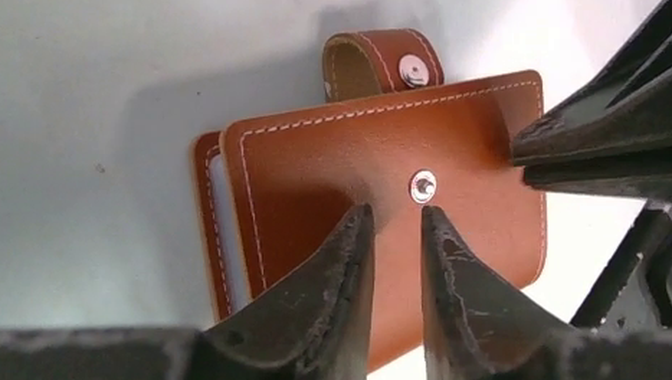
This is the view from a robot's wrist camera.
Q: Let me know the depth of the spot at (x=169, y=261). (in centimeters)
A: 15.4 centimeters
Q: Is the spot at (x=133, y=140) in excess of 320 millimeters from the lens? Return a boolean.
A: False
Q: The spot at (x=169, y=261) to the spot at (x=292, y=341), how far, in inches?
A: 3.5 inches
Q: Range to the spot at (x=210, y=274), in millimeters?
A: 159 millimeters
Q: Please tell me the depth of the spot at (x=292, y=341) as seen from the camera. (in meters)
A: 0.073 meters
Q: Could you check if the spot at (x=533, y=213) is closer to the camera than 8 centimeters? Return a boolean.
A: False
